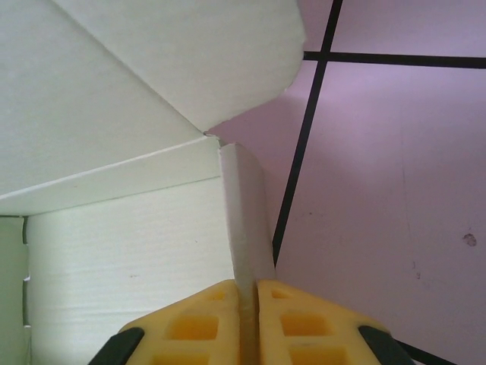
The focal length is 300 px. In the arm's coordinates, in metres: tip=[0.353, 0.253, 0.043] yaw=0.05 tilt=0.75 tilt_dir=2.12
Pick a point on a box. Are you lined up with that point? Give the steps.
Box: at (140, 208)
Going straight down, the gripper lands at: (281, 282)
Error right in the picture: about -0.068 m
Error up in the picture: about 0.033 m
Picture right, in the arm's axes = (cos(yaw), sin(yaw)) = (cos(0.05), sin(0.05)) = (0.999, 0.050)
Picture up, in the arm's axes = (-sin(yaw), cos(yaw)) = (-0.050, 0.999)
Move = error right * picture right + error up * picture up = -0.068 * (0.999, 0.050) + 0.033 * (-0.050, 0.999) = (-0.070, 0.030) m
New position = tip + move = (0.353, 0.253) + (-0.070, 0.030) = (0.283, 0.283) m
Length of the move = sqrt((-0.070)^2 + 0.030^2) = 0.076 m
Lined up (within 0.02 m)? 0.076 >= 0.02, so no
